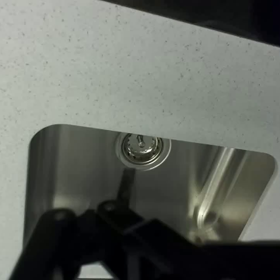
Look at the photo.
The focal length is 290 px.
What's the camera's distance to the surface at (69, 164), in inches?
The camera is separated from the surface at (69, 164) by 22.9 inches.

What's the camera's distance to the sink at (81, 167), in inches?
The camera is separated from the sink at (81, 167) by 23.3 inches.

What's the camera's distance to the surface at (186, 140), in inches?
The camera is separated from the surface at (186, 140) by 15.9 inches.

